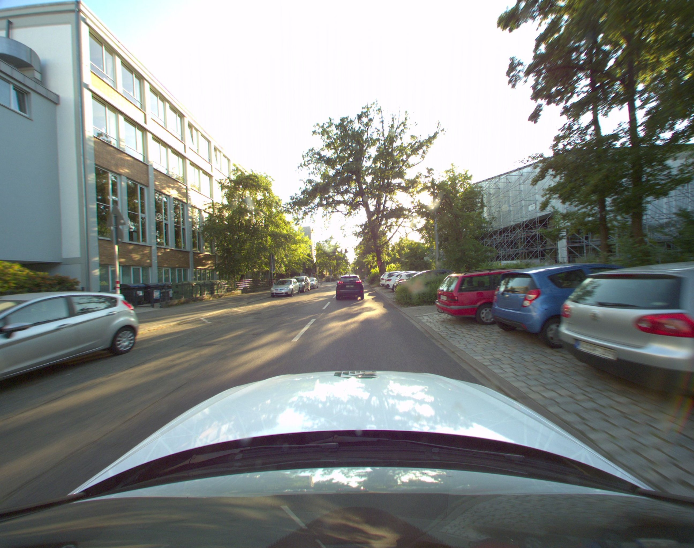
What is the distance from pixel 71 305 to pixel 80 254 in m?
14.8

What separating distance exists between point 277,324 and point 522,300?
22.1ft

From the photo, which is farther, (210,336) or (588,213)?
(588,213)

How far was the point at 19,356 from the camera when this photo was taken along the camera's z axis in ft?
13.1

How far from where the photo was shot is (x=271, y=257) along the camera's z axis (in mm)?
23994

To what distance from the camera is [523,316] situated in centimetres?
512

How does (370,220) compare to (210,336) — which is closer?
(210,336)

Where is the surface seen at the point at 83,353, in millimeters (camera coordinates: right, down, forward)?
(-5194, 1537, 5018)

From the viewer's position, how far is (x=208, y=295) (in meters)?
20.3

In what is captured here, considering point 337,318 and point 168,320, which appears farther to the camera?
point 168,320

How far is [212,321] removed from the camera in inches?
396

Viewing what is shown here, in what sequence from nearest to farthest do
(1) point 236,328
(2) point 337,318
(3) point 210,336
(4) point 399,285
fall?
1. (3) point 210,336
2. (1) point 236,328
3. (2) point 337,318
4. (4) point 399,285

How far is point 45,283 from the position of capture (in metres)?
9.63

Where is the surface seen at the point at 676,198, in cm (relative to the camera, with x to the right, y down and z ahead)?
(3411, -772, 2730)

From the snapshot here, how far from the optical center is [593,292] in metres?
3.78

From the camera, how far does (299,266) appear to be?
40243 millimetres

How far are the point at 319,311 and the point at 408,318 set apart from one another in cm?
398

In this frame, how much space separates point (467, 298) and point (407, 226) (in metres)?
26.4

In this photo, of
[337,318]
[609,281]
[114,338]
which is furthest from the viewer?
[337,318]

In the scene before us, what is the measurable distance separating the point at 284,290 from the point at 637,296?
19656mm

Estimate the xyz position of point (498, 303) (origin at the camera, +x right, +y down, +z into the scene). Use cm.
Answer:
(334, 71, 592)

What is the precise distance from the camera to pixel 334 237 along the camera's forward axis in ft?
245

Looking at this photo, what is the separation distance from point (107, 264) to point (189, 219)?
31.0ft
